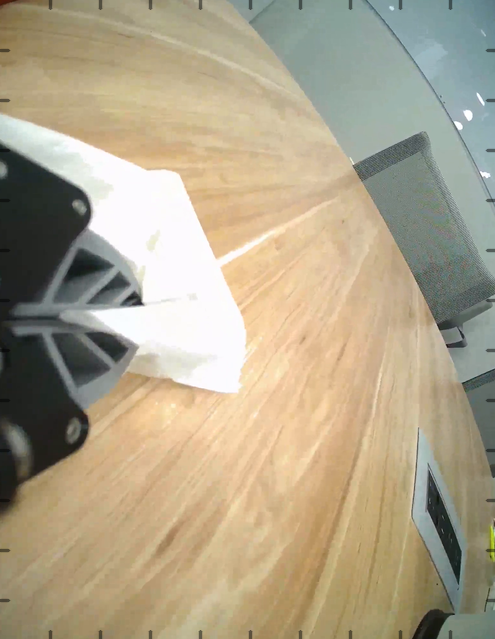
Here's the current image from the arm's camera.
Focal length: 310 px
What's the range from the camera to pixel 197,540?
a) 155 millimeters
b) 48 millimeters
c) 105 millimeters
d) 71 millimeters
c) 105 millimeters
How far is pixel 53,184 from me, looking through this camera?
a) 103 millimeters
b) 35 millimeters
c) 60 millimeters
c) 60 millimeters
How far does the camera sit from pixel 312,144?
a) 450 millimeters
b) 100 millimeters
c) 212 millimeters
a) 450 millimeters
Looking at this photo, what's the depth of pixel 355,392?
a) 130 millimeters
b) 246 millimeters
b) 246 millimeters
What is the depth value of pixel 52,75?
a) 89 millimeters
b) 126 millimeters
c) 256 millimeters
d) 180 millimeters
b) 126 millimeters
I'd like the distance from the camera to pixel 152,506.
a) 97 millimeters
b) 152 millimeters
a) 97 millimeters
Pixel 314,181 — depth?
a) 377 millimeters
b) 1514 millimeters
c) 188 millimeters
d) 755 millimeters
a) 377 millimeters
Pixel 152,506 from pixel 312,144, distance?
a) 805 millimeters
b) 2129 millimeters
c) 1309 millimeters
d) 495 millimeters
d) 495 millimeters
